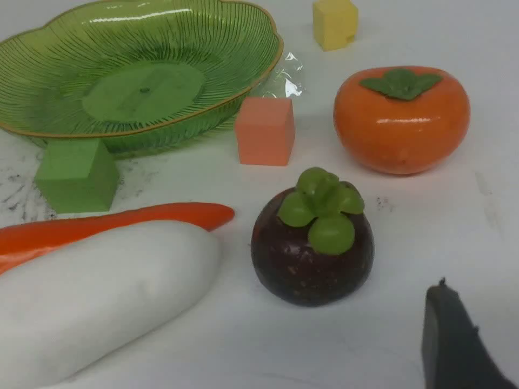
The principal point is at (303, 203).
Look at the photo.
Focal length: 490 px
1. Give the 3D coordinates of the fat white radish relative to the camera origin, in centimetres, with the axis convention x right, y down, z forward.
(-9.5, 4.1, 21.2)
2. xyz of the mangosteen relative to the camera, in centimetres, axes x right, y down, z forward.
(0.4, 1.9, 22.4)
